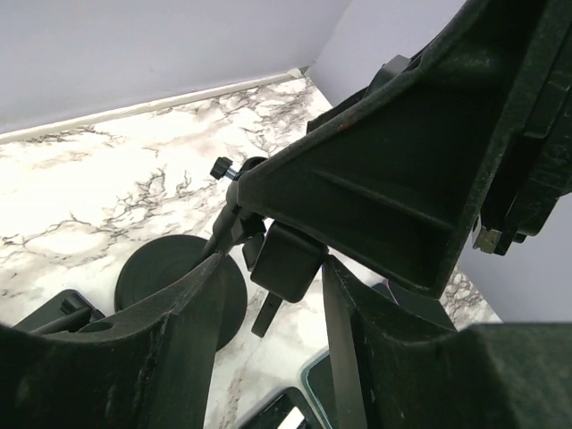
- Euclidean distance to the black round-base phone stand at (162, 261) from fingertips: 18.8 centimetres
